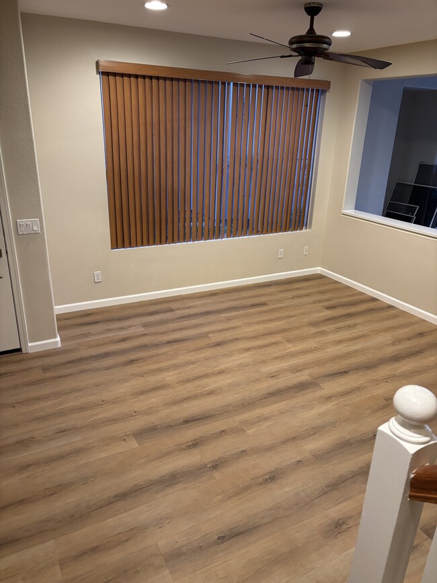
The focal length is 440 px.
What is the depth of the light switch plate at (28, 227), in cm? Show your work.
Edges: (16, 227), (40, 226)
True size: about 17.5 cm
Apparent size = sqrt((40 - 16)^2 + (227 - 226)^2) = 24 px
Distance from the camera = focal length * true size / apparent size = 440 * 17.5 / 24 = 320.8 cm
